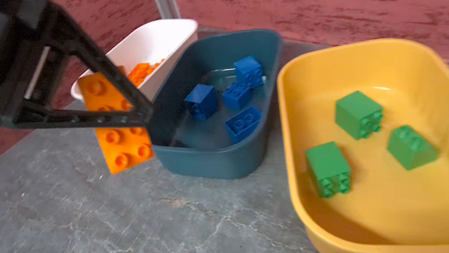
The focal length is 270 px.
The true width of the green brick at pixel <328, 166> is 4 centimeters.
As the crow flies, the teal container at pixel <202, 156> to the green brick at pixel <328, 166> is 13 centimeters.
